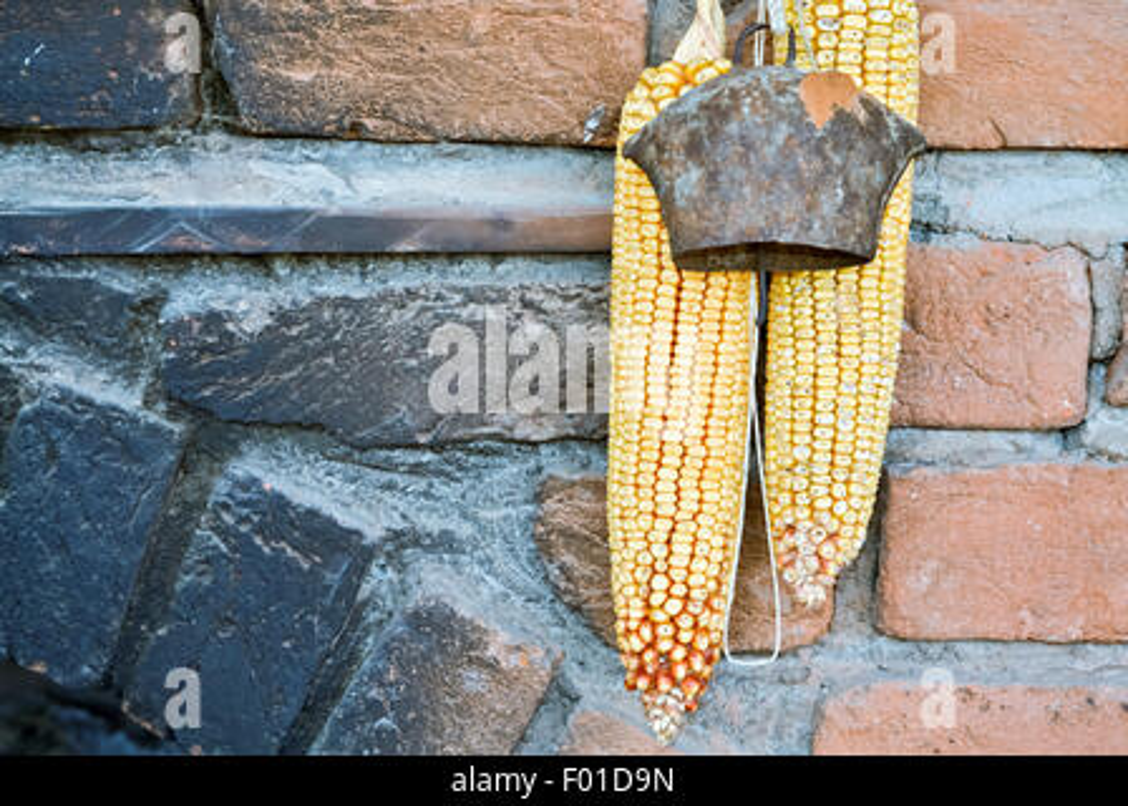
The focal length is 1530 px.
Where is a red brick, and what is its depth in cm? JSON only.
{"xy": [592, 570], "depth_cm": 47.8}
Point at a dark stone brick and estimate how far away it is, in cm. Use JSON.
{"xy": [376, 363], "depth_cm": 46.7}
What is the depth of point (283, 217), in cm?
45.6
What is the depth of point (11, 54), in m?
0.45
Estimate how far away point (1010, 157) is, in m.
0.47
